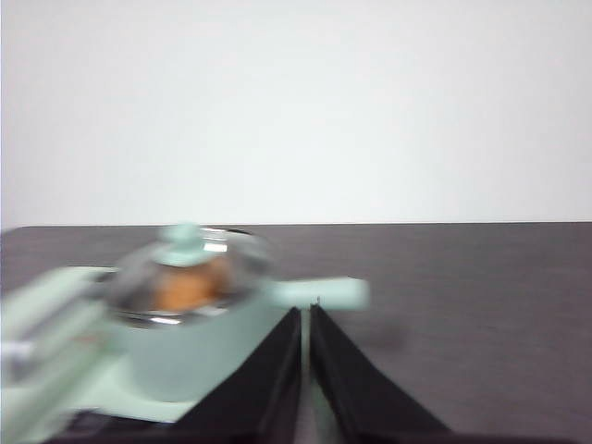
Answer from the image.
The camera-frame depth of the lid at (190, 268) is 15.1 inches.
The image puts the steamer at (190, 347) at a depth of 13.3 inches.
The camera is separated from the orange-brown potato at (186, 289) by 14.9 inches.
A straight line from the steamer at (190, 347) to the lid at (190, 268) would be 2.9 inches long.
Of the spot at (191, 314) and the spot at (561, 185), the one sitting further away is the spot at (561, 185).
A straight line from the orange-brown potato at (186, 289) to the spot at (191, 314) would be 2.1 inches long.
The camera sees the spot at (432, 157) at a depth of 28.1 inches.
